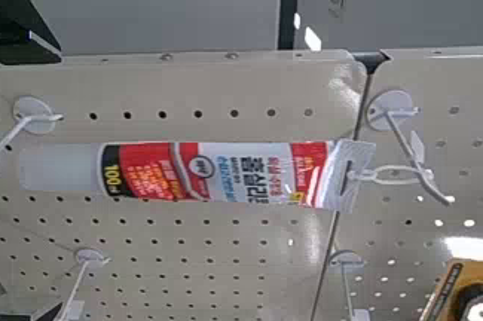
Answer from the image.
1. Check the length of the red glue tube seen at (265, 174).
192 millimeters.
